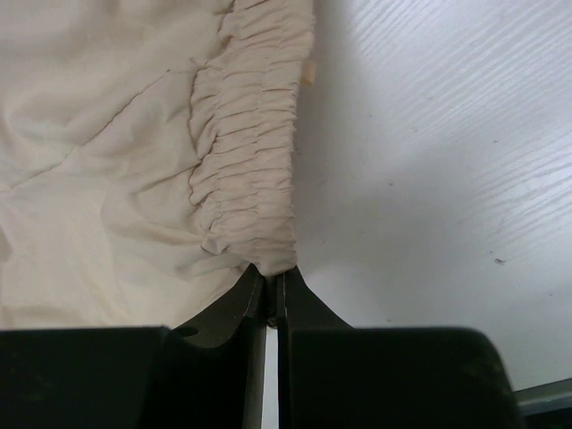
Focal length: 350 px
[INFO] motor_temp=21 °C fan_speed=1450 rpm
How far from the camera would you say the spot at <510, 309> is? Answer in meters. Reply in plain English. Answer: From the viewpoint of this photo, the spot at <510, 309> is 0.202 meters away.
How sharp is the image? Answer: The image is rather soft and slightly blurry.
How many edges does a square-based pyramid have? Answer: Eight edges
Tell me if the spot at <417, 239> is beyond 0.33 meters from the camera. (yes/no) Answer: no
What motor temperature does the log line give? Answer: The log line gives a motor temperature of 21 °C.
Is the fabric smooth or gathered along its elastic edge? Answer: It is gathered into many small folds along that edge.
Is the distance from the camera to the waistband near <251, 152> smaller than the distance from the camera to the spot at <438, 46>? (yes/no) Answer: yes
What's the z-distance of the spot at <374, 388> from the camera? Answer in meters. Reply in plain English. Answer: The camera sees the spot at <374, 388> at a depth of 0.030 meters.
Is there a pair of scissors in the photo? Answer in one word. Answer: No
